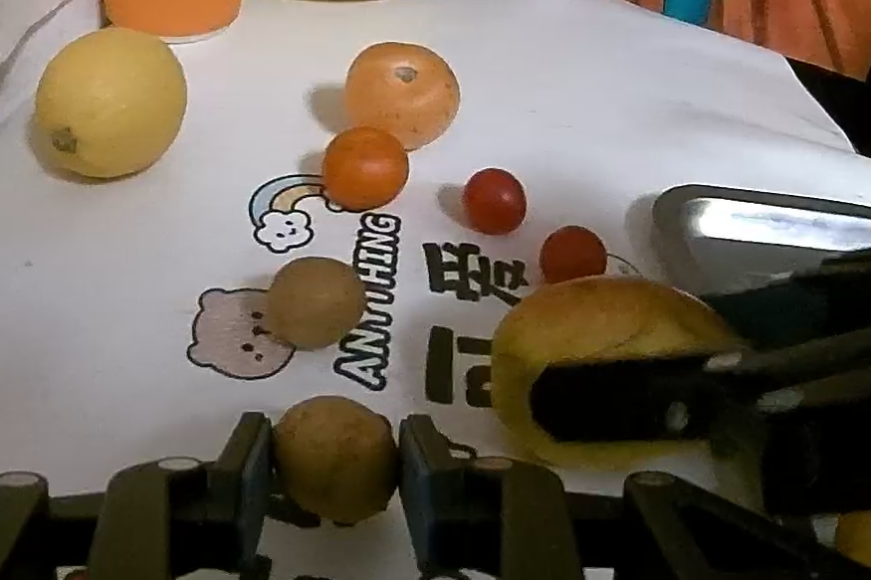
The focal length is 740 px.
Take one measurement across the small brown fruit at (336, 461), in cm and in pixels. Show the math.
Actual size ≈ 2.8 cm
Edges: (333, 395), (340, 525)
Apparent size = √((340 - 333)² + (525 - 395)²) = 130 px
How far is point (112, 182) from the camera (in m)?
0.271
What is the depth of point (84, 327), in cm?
21.1
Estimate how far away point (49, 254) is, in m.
0.233
